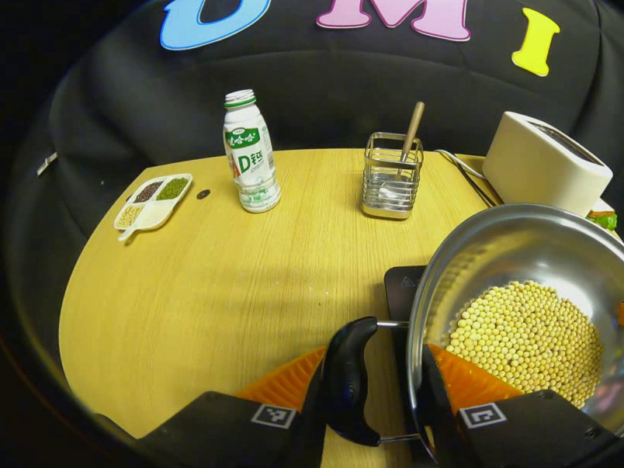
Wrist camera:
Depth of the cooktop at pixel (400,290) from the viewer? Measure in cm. 19.4
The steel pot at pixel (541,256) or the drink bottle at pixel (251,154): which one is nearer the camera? steel pot
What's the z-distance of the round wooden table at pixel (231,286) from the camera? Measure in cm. 29.2
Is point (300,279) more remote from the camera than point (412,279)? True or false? true
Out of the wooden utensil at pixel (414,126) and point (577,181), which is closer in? point (577,181)
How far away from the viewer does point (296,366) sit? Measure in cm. 11.2
